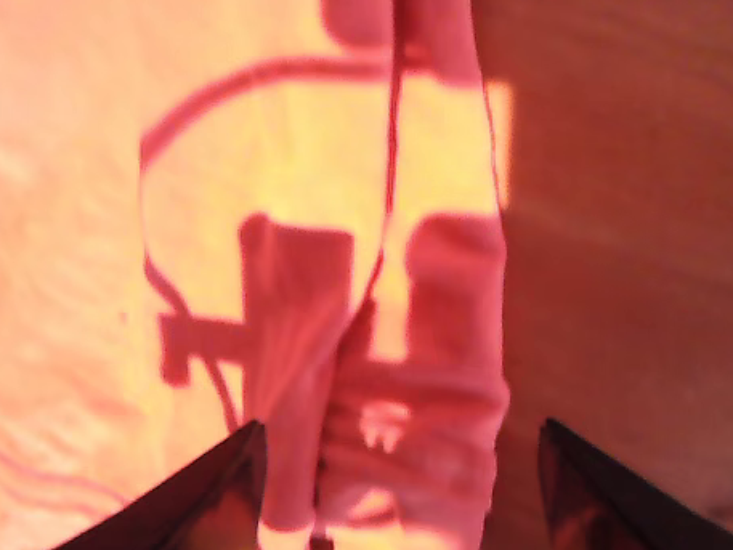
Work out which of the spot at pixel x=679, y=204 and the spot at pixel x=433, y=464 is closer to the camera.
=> the spot at pixel x=679, y=204
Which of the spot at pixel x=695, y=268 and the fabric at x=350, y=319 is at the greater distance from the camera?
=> the fabric at x=350, y=319
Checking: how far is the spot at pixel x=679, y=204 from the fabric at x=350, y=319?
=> about 7.0 cm
